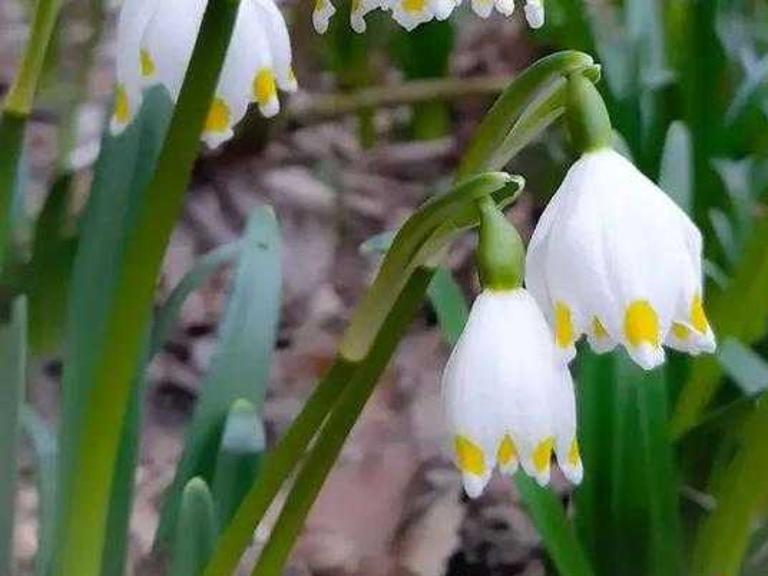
**Question:** Is the separation between the point at 642,219 and the camera under 12 cm?
**Answer:** nope

**Question:** Compare the narrow green leaf near 234,357 with the drooping flower head near 618,262: which one is closer to the camera?
**Answer:** the drooping flower head

**Question:** I'd like to know the distance between the narrow green leaf near 234,357 and the drooping flower head near 618,262. In cm, please.
**Answer:** approximately 9.1 cm

**Question:** what is distance of the point at 260,48 to the camera
In cm, please.
**Answer:** approximately 21.7 cm

**Question:** Depth reading at the point at 148,258, in cm?
**Answer:** approximately 19.9 cm

**Question:** Find the depth of the point at 519,361. In cm, please.
**Answer:** approximately 18.9 cm

**Question:** Give me the direct distance from the point at 148,258 to the point at 260,48. In cm, please.
**Answer:** approximately 3.3 cm

